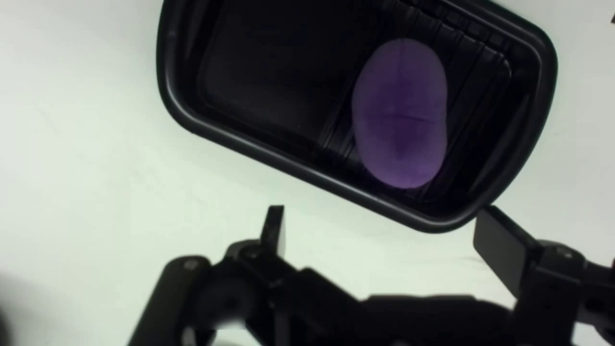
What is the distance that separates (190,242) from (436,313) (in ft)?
0.769

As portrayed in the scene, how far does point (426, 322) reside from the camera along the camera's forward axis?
0.288 ft

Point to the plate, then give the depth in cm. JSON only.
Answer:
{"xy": [283, 77], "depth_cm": 25.2}

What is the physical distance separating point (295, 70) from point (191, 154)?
100 mm

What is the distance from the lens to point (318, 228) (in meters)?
0.284

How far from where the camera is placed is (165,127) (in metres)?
0.261

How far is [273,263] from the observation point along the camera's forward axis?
0.110 metres

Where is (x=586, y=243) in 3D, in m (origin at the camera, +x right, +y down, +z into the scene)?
(0.226, 0.057, 0.288)

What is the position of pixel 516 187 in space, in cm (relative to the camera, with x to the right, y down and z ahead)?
(16.2, 1.0, 27.5)

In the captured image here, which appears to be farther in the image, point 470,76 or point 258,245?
point 470,76

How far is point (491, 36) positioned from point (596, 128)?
10.9 centimetres

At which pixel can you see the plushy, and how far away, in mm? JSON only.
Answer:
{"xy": [401, 115], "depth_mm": 193}

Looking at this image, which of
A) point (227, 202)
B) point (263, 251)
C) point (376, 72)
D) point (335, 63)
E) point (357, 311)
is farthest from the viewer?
point (227, 202)

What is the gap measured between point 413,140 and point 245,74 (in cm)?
12.8

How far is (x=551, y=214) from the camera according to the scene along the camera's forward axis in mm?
281

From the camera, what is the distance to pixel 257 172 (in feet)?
0.890

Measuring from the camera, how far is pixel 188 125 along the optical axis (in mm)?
234

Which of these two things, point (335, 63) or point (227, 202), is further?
point (227, 202)

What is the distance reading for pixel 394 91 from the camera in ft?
0.627
